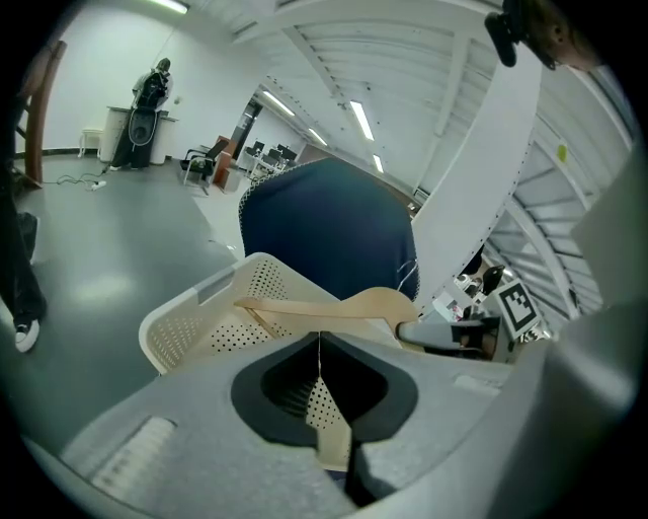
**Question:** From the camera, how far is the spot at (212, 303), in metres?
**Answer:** Estimated at 0.214 m.

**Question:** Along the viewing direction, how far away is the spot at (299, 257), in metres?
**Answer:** 0.336 m, roughly.

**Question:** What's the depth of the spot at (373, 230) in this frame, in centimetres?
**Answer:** Around 34.5 cm.

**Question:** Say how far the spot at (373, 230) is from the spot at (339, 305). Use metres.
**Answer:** Somewhere around 0.213 m.

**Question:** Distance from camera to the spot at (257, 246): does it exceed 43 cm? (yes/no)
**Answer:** No.

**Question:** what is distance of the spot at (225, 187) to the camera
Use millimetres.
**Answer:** The spot at (225, 187) sits about 2799 mm away.

